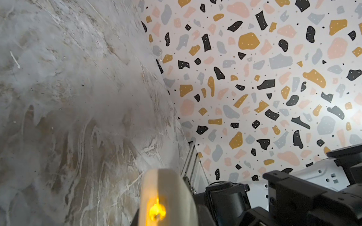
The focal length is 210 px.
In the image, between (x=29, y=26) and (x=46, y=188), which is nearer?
(x=46, y=188)

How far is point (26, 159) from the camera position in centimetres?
18.9

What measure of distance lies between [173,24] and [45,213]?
641 mm

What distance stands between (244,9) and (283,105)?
32.6cm

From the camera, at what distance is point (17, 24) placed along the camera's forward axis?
22.0 centimetres

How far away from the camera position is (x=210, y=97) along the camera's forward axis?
0.745m

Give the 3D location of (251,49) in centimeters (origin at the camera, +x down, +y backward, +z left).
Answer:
(-19.8, -69.1, -23.2)

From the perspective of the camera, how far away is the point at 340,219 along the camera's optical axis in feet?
0.416

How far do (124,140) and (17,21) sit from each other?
0.215m

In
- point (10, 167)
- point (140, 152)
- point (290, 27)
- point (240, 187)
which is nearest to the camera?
point (10, 167)

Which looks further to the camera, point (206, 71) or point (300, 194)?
point (206, 71)

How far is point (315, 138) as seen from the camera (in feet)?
2.383

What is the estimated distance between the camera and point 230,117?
752 mm

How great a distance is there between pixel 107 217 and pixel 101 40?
0.937 ft

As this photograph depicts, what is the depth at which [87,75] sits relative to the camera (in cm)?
31.0

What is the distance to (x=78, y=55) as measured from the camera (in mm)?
304

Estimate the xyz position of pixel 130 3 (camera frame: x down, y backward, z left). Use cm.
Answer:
(-31.6, -61.0, 15.5)

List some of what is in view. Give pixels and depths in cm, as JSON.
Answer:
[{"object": "remote", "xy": [179, 195], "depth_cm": 7.4}]
